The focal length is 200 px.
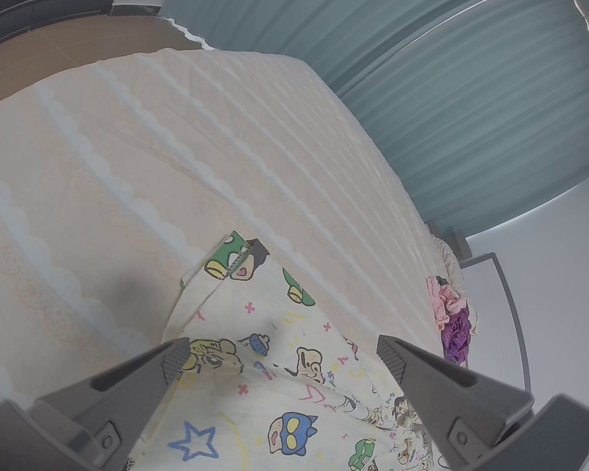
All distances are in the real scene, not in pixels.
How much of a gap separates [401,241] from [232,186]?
0.579m

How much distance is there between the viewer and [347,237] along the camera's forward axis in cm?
34.7

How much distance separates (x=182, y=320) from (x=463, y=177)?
1963mm

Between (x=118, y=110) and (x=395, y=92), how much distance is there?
1535 millimetres

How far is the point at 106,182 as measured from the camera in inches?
4.50

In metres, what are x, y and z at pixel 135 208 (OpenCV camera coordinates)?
(-0.121, -0.022, 0.126)

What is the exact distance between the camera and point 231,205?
195 mm

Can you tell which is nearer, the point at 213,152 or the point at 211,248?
the point at 211,248

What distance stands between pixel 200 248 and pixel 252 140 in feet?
0.609

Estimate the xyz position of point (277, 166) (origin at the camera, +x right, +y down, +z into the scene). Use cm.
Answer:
(-2.4, -10.1, 28.3)

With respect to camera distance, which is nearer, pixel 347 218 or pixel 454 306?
pixel 347 218

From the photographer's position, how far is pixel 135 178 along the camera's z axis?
13.4 cm

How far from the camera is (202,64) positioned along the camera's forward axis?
0.264 m

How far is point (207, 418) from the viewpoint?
0.090 m

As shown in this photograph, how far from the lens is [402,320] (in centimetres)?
39.3

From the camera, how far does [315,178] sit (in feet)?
1.156

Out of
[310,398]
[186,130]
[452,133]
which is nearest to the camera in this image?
[310,398]

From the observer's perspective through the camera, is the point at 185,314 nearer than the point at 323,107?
Yes

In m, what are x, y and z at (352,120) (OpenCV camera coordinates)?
(0.303, -0.587, 0.930)

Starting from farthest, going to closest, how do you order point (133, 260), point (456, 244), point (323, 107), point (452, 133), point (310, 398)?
1. point (456, 244)
2. point (452, 133)
3. point (323, 107)
4. point (310, 398)
5. point (133, 260)

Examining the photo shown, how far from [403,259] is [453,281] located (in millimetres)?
988

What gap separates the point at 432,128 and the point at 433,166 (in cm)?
30.3

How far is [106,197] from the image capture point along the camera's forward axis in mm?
112
